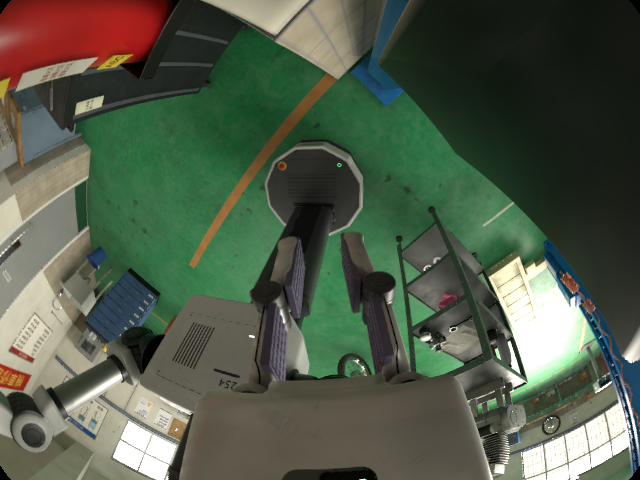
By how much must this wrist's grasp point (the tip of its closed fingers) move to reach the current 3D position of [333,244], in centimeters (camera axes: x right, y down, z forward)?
(10.0, 1.9, 163.9)

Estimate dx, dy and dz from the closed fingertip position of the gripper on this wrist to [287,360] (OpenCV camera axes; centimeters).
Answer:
(-6.2, 21.1, 26.3)

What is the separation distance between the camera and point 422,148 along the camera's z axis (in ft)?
4.126

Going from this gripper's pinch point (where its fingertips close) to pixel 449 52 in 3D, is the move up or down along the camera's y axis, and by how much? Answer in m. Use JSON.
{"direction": "up", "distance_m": 0.086}

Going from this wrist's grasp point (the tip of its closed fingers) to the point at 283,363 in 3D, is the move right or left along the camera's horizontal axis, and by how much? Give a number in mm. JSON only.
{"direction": "left", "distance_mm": 17}

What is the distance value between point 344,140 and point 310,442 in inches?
56.74

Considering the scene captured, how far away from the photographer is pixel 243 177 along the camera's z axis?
1.566m

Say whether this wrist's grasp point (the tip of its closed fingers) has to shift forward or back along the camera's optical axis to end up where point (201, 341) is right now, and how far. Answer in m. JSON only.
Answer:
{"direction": "forward", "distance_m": 0.273}

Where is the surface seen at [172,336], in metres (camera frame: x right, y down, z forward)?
(-0.321, 0.210, 0.414)

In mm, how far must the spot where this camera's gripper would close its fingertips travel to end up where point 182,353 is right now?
428

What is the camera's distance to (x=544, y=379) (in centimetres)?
305.7

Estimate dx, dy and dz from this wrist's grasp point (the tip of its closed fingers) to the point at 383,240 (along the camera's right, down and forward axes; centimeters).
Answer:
(46.2, -1.1, 154.5)

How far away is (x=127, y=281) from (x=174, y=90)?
2.772 m

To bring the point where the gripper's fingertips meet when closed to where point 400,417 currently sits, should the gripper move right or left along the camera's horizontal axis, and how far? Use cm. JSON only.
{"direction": "right", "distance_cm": 1.6}

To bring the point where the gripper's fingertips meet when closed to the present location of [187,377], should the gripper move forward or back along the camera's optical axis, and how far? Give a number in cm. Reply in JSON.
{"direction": "forward", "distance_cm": 20.3}

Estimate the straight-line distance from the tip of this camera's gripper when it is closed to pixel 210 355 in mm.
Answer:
386

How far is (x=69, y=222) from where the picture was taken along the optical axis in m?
1.816

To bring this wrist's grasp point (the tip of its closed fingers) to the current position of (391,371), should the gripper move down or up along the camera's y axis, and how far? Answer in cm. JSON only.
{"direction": "down", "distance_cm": 3.1}

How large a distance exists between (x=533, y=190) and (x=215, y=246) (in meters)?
2.194

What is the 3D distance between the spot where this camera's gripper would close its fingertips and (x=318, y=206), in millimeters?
1179
